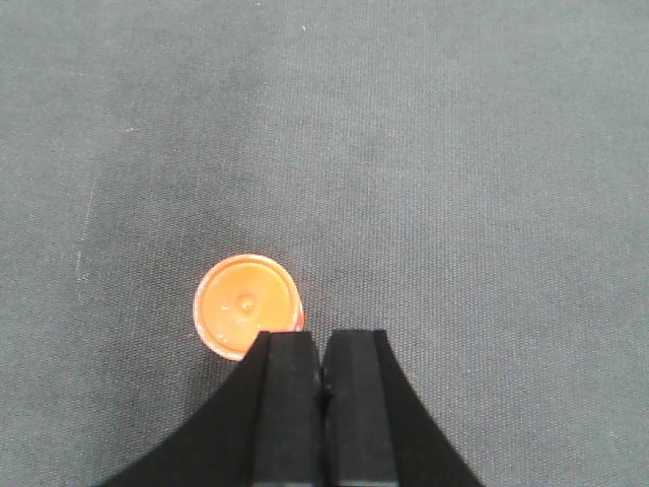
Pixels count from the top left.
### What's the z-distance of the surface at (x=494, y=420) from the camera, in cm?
27.0 centimeters

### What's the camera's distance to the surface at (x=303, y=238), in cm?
30.2 centimeters

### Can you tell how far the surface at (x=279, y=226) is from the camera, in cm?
30.4 centimeters

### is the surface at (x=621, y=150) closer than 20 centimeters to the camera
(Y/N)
N

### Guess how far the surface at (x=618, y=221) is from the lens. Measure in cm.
30.3 centimeters

